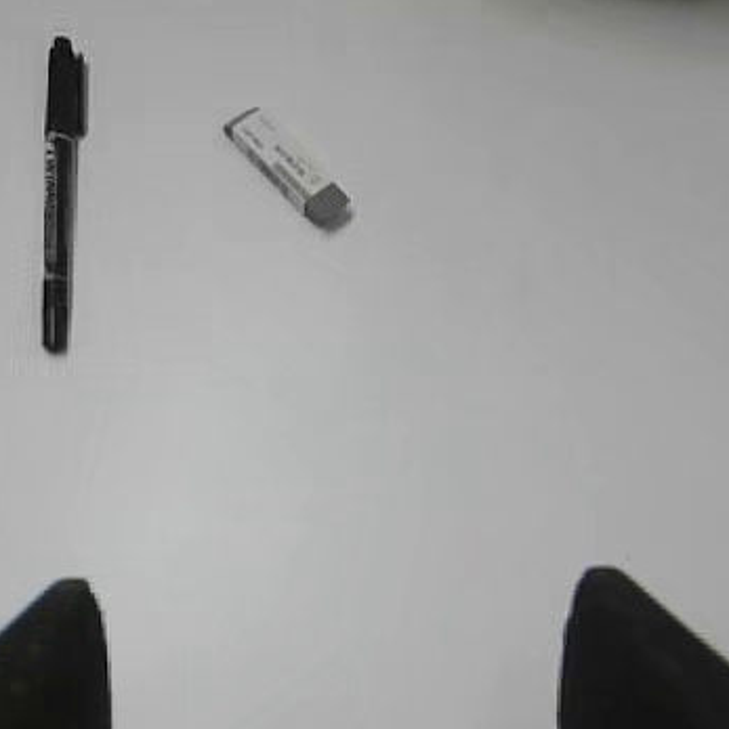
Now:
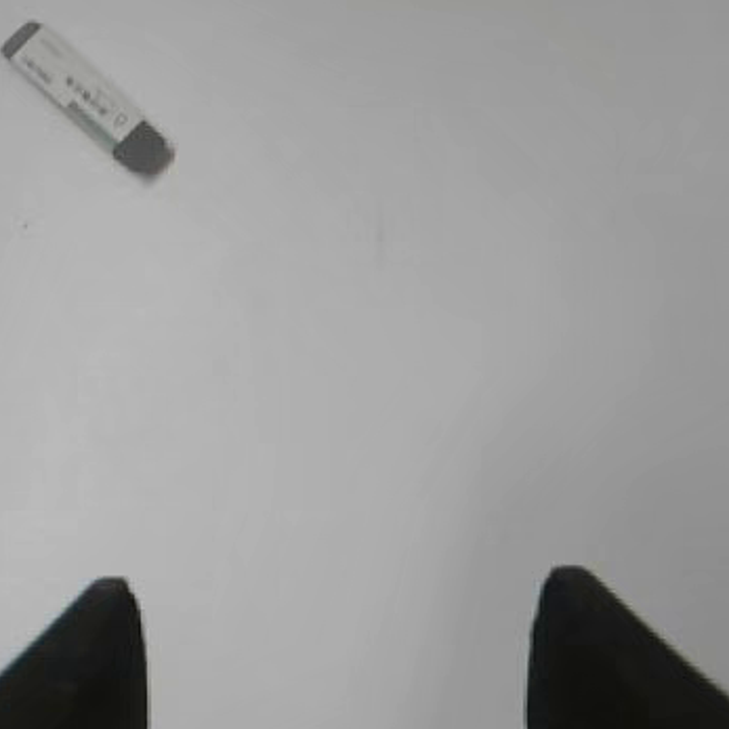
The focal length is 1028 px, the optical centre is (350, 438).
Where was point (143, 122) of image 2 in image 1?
[333, 185]
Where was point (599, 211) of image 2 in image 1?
[726, 295]
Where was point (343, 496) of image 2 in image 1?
[476, 511]
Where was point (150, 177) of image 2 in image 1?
[332, 230]
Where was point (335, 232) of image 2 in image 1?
[487, 287]
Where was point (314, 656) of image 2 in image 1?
[435, 659]
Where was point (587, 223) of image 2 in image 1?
[714, 304]
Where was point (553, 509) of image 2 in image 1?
[680, 546]
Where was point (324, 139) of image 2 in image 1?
[484, 216]
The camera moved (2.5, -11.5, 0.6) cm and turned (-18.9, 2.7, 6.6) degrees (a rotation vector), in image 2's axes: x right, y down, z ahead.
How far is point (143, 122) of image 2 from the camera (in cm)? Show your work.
Match in image 1: (333, 185)
Lens distortion: small
Without the rotation = (333, 185) rotated by (18.9, -2.7, -6.6) degrees = (222, -216)
Disparity in y = -216 − 122 = -338 px
Pixels from centre = -216 − 438 = -654 px
Depth = (focal length × move down − pixels from centre × move ahead) ÷ disparity = (1028 × (-11.5) − (-654) × 0.6) ÷ (-338) = (-11822 − (-392.4)) ÷ (-338) = -11429.6 ÷ (-338) = 33.8 cm
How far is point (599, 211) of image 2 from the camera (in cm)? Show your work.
Match in image 1: (726, 295)
Lens distortion: small
Without the rotation = (726, 295) rotated by (18.9, -2.7, -6.6) degrees = (670, -122)
Disparity in y = -122 − 211 = -333 px
Pixels from centre = -122 − 438 = -560 px
Depth = (focal length × move down − pixels from centre × move ahead) ÷ disparity = (1028 × (-11.5) − (-560) × 0.6) ÷ (-333) = (-11822 − (-336)) ÷ (-333) = -11486 ÷ (-333) = 34.5 cm
